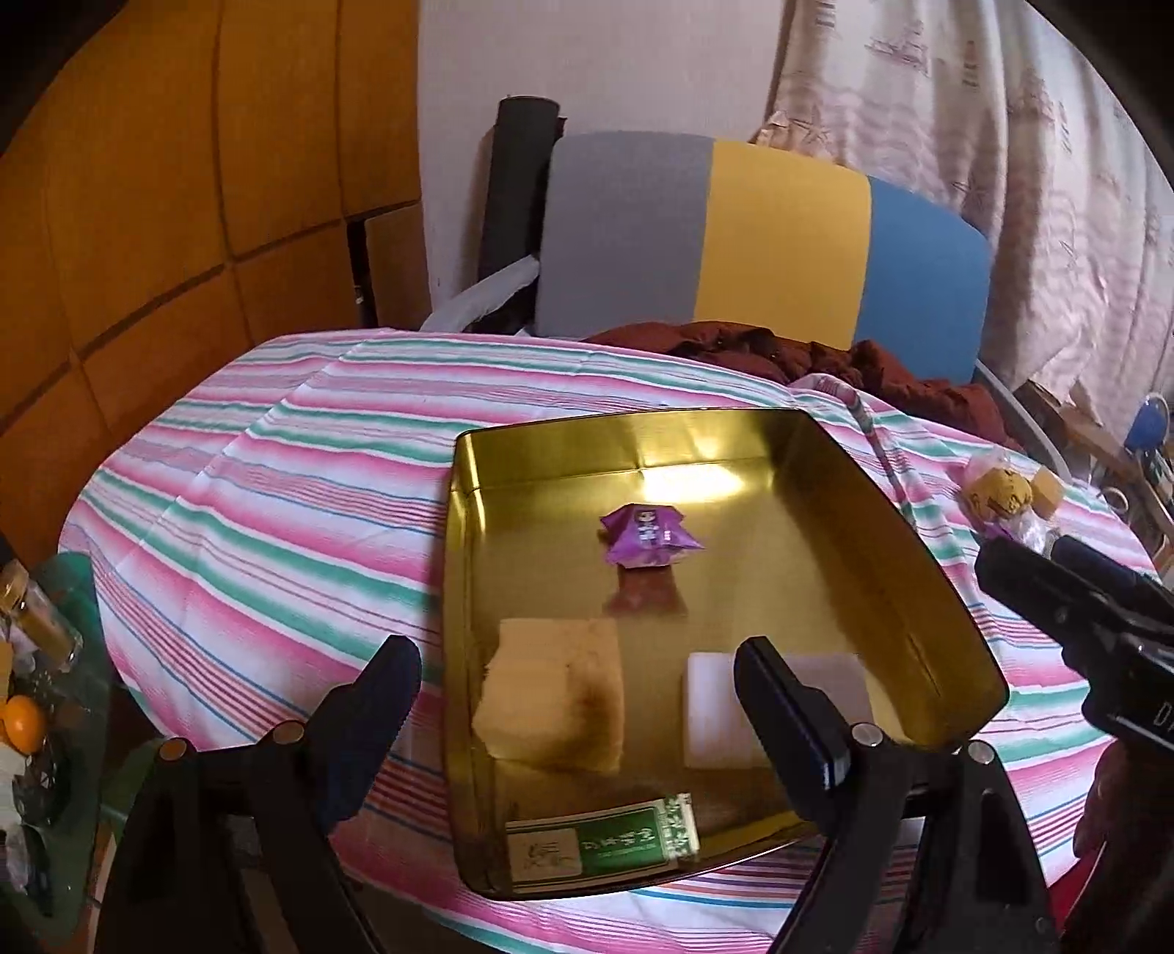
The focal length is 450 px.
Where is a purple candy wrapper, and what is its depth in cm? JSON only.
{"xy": [649, 536], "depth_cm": 25.1}
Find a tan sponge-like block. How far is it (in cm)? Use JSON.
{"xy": [555, 704], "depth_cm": 17.2}
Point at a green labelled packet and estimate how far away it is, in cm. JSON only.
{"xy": [601, 845], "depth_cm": 13.1}
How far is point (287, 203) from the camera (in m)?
0.656
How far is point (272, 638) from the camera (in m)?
0.227
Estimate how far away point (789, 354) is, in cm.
80.3
